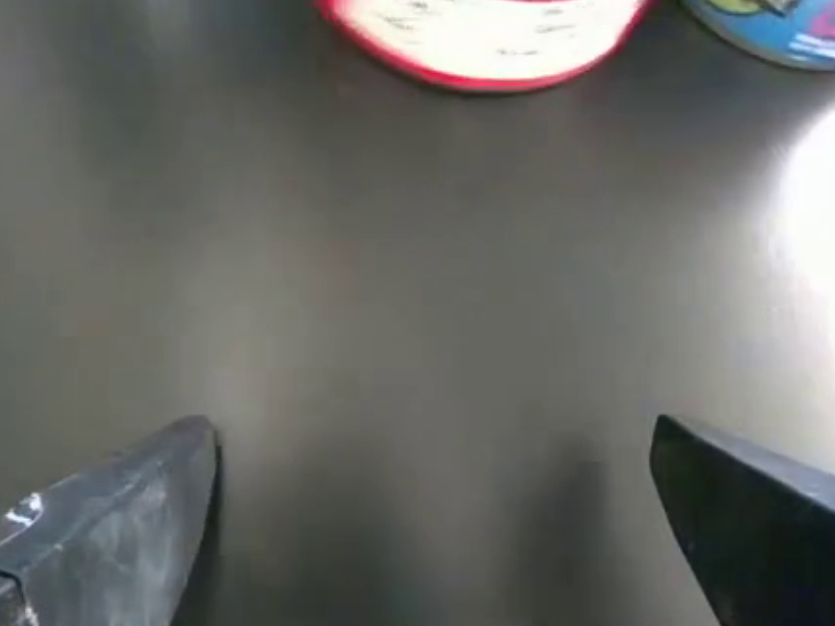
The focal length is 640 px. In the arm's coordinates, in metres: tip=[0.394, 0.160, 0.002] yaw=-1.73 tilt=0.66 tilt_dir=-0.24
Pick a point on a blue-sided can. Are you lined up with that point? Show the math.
Blue-sided can: at (810, 30)
Going straight down, the gripper lands at: (441, 465)
Error right in the image ≈ 0.086 m
Error up in the image ≈ 0.099 m
Image right, in the arm's axes = (cos(yaw), sin(yaw)) = (cos(-1.73), sin(-1.73)) = (-0.159, -0.987)
Image up, in the arm's axes = (-sin(yaw), cos(yaw)) = (0.987, -0.159)
Move = error right × image right + error up × image up = 0.086 × (-0.159, -0.987) + 0.099 × (0.987, -0.159) = (0.084, -0.101) m
Target = tip + move = (0.394, 0.160) + (0.084, -0.101) = (0.478, 0.059) m
Distance to move = √(0.084² + (-0.101)²) = 0.131 m
Lined up (within 0.02 m)? 0.131 ≥ 0.02, so no
